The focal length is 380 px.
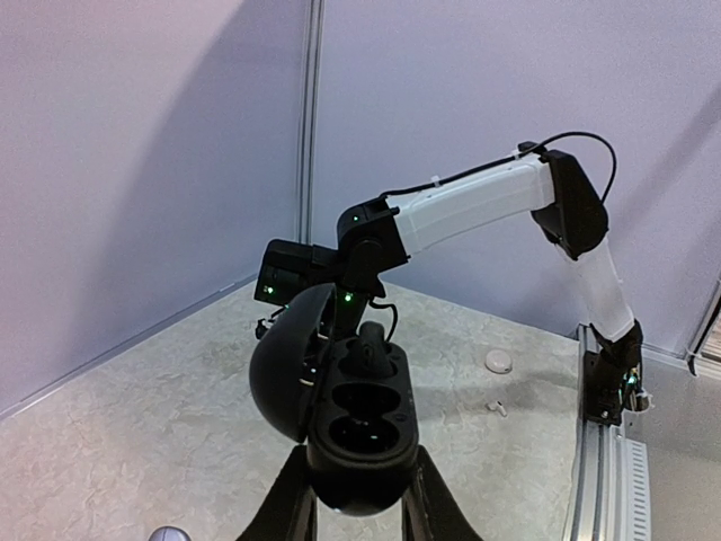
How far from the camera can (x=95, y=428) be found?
0.41 metres

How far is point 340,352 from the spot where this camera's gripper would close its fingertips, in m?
0.03

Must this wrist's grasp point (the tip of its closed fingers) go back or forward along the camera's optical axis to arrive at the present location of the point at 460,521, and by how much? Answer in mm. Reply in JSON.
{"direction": "back", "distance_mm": 32}

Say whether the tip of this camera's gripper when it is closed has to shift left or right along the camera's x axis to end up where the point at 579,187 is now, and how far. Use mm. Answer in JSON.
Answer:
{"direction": "right", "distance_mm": 243}

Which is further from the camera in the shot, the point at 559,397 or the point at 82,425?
the point at 559,397

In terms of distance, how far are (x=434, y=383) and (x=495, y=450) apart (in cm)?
15.3

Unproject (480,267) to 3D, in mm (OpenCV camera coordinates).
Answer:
(279, 8, 839)

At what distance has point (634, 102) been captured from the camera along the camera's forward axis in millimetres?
557

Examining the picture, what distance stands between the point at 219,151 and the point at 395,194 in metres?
0.45

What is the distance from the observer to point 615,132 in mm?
598

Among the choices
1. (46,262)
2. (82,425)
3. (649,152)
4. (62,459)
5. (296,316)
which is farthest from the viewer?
(649,152)

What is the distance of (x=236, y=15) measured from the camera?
61.8 centimetres

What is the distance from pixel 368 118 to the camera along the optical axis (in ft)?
2.78

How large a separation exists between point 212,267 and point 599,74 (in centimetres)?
88.1

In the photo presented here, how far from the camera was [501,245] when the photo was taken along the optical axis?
0.80 metres

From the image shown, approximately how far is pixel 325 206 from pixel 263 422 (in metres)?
0.63

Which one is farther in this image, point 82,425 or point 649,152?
point 649,152

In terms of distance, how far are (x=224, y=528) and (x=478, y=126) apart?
0.80 metres

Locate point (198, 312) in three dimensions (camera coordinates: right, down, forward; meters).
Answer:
(-0.310, 0.095, 0.703)

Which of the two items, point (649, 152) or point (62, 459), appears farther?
point (649, 152)

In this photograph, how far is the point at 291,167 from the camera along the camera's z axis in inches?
36.51

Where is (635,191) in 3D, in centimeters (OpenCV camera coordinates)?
(55.1, -14.5, 61.2)

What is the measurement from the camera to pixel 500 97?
69.0 centimetres

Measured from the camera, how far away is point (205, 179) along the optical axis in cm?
69.6

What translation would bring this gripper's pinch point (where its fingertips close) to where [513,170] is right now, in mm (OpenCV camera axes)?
(162, -150, 277)

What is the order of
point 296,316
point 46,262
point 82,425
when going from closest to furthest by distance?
point 296,316 → point 82,425 → point 46,262

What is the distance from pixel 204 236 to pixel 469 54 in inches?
25.88
